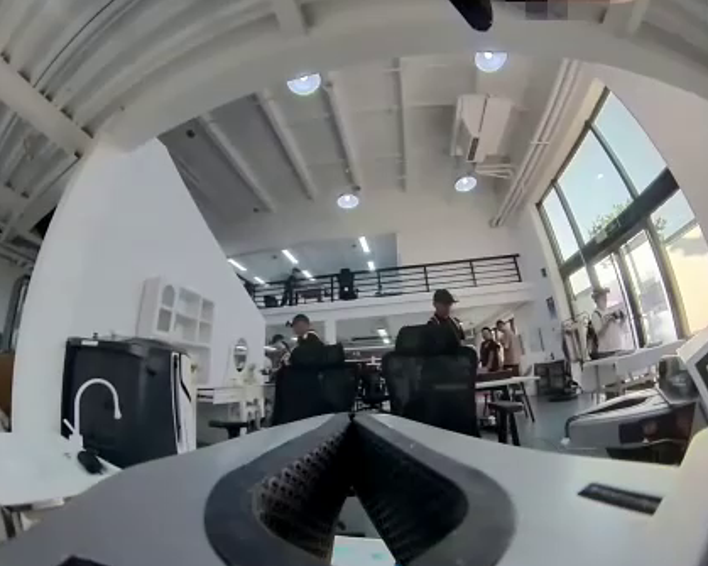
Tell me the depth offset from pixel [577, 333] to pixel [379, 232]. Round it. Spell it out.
two hundred ninety-five centimetres

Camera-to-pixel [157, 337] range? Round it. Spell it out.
two hundred twenty-four centimetres

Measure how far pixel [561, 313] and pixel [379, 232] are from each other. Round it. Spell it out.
five hundred three centimetres

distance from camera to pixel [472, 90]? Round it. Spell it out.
four hundred thirty-one centimetres

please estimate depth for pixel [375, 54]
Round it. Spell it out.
one hundred five centimetres

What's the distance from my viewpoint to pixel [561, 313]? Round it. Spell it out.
four hundred seventy-three centimetres

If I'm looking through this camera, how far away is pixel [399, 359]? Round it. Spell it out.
one hundred forty-one centimetres

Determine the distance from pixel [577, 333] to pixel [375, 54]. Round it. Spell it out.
five hundred eighty-six centimetres

